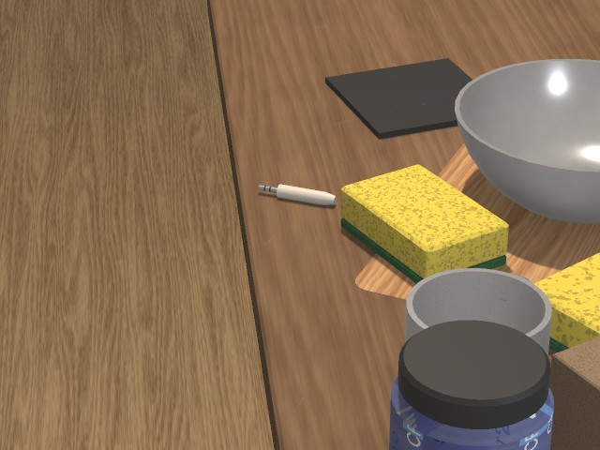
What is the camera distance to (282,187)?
106.8cm

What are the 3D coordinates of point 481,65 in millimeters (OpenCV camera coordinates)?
(139, -122, 1259)

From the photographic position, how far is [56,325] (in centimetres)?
225.7

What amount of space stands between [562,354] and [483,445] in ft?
0.298

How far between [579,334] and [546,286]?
0.127 feet

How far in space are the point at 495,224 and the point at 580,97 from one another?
0.583ft

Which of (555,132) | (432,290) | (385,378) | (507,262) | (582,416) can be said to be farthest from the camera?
(555,132)

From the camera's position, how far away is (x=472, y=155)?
3.391 ft

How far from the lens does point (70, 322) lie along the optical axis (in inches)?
89.10

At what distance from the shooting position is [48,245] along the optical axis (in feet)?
8.035

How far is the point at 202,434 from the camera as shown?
2041mm

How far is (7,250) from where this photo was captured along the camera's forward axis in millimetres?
2435

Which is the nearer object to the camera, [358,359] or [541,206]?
[358,359]

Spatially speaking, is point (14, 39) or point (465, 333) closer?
point (465, 333)

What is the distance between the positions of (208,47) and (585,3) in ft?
5.844

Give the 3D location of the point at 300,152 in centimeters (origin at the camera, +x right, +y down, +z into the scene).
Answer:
(0.0, -5.0, 113.0)

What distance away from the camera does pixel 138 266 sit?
239.5cm

